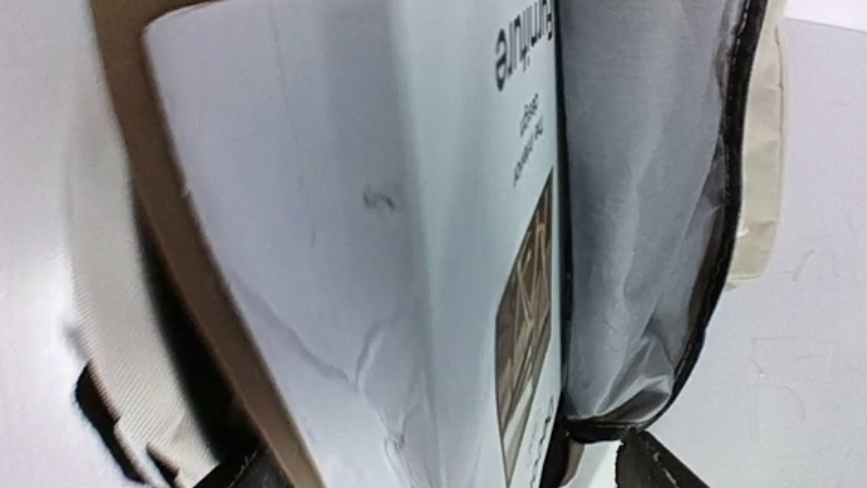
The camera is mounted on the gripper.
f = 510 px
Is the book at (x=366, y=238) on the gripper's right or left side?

Left.

